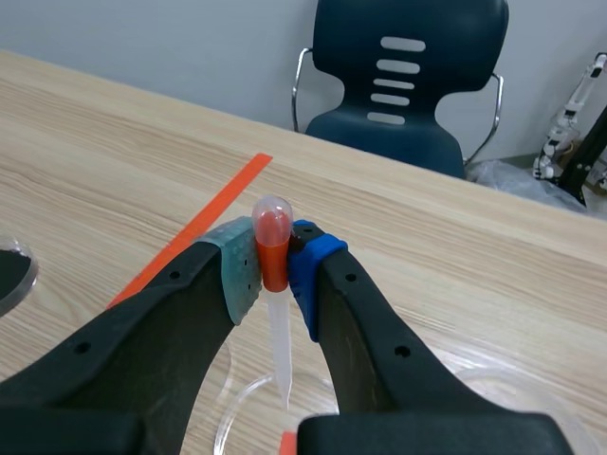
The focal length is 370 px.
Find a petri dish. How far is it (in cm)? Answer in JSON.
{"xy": [256, 419], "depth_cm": 23.5}
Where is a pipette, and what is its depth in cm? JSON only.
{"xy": [272, 213], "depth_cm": 10.7}
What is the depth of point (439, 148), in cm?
101.9
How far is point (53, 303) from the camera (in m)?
0.284
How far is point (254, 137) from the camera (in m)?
0.465
